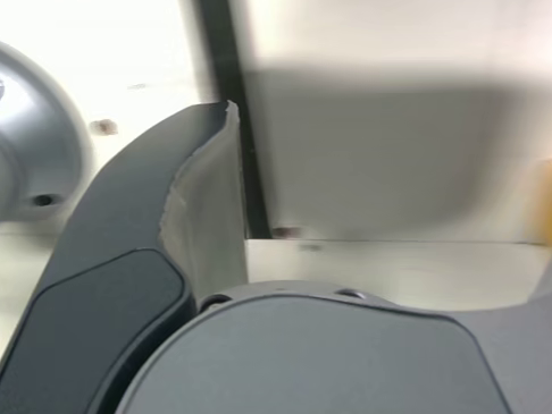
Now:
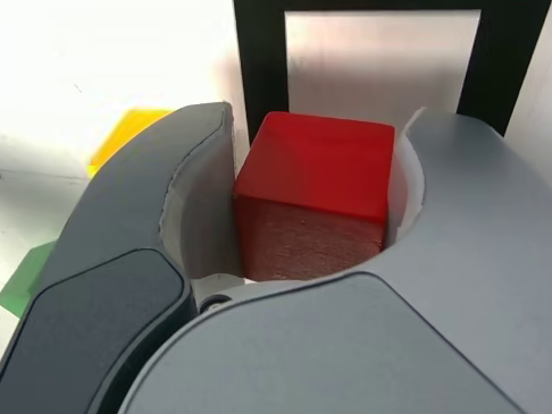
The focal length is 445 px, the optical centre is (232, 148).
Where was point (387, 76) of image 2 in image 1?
out of view
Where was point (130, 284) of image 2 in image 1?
on the gripper
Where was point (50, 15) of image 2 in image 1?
[522, 64]
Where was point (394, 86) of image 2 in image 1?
out of view
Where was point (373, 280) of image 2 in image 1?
on the gripper
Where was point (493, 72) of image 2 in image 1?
out of view
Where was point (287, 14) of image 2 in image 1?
out of view
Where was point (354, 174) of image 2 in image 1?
out of view
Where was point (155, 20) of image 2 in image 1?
out of view
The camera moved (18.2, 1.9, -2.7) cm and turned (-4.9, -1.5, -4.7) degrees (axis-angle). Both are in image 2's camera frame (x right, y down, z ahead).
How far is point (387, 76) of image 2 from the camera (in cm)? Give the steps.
In image 1: out of view, so can't triangulate
Estimated depth ~ 15.9 cm
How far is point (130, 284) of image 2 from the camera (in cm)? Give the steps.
In image 1: it moves with the camera, so can't triangulate
Estimated depth ~ 7.0 cm
